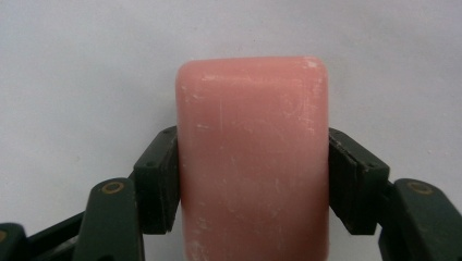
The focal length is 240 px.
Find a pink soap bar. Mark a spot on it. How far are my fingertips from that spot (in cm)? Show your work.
Where the fingertips would meet: at (249, 144), depth: about 11.2 cm
Pink soap bar: at (252, 100), depth: about 6.8 cm
Forward = object depth - fingertip depth = 6.8 - 11.2 = -4.4 cm
Right of the fingertips: about -0.3 cm
Down from the fingertips: about -1.5 cm
Straight-line distance = sqrt(forward^2 + right^2 + down^2) = sqrt((-4.4)^2 + (-0.3)^2 + (-1.5)^2) = 4.7 cm
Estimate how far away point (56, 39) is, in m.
0.106
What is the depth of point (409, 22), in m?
0.101
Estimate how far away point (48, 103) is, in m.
0.107
